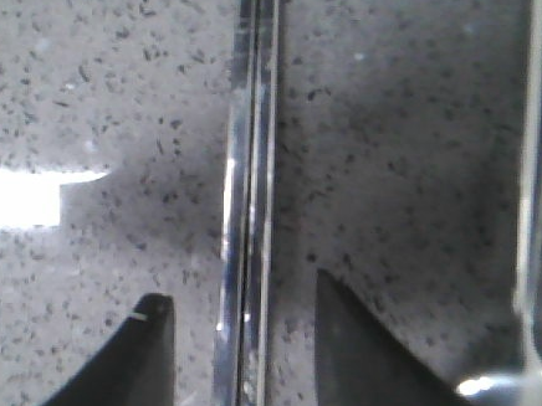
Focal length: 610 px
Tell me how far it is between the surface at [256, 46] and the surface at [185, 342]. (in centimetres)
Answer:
I'd say 7.8 centimetres.
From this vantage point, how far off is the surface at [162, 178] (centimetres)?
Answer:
It's roughly 15.2 centimetres from the lens.
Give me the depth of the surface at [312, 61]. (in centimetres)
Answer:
Depth: 14.7 centimetres.
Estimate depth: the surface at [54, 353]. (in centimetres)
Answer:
About 16.1 centimetres from the camera.
